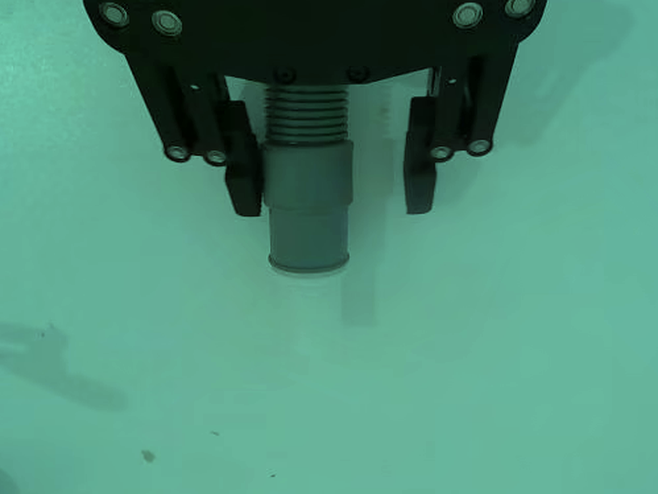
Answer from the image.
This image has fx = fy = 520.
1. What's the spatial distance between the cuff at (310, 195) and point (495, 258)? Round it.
About 9 centimeters
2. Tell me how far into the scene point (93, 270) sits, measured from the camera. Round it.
About 21 centimeters
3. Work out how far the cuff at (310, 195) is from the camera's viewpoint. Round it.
About 16 centimeters
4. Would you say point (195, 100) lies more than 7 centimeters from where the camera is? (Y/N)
Y
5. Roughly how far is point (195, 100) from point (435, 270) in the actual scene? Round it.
About 12 centimeters
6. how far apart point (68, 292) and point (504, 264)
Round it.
About 18 centimeters
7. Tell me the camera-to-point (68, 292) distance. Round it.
About 21 centimeters
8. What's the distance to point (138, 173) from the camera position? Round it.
About 20 centimeters
